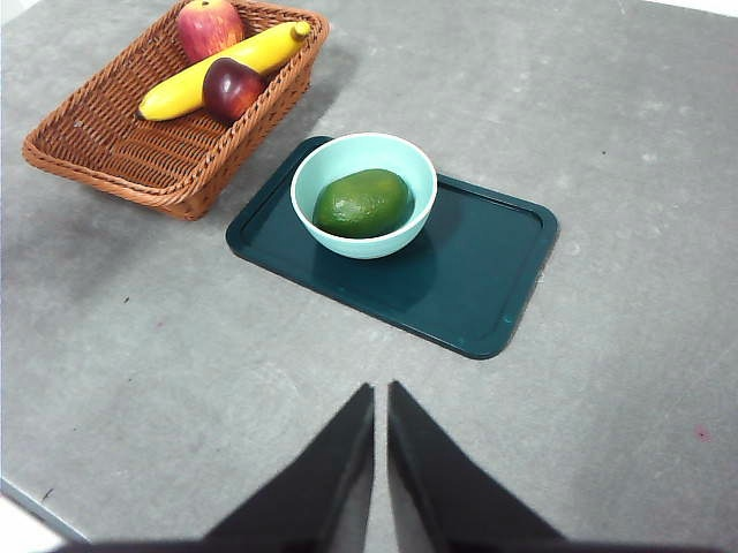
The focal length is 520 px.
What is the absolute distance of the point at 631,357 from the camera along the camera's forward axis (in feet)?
1.26

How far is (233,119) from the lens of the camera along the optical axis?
51.6 centimetres

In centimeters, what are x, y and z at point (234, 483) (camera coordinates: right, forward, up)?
(-9.7, 35.5, -14.2)

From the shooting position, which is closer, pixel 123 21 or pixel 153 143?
pixel 153 143

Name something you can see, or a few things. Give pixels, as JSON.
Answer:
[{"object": "smooth glazed ceramic-looking bowl", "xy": [363, 236]}]

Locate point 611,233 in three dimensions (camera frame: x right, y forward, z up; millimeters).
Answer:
(201, 450, 36)

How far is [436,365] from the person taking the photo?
1.290 feet

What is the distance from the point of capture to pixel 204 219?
49.4 centimetres

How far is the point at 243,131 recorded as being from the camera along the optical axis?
18.54 inches

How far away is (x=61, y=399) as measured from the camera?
399mm

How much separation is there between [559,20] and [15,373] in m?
0.67

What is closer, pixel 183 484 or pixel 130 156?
pixel 183 484

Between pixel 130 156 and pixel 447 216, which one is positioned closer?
pixel 447 216

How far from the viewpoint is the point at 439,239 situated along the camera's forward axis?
17.97 inches

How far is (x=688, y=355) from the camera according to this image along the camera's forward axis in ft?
1.26

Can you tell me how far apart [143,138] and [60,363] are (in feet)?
0.83

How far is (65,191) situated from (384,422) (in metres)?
0.40

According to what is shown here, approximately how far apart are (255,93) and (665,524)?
483 millimetres
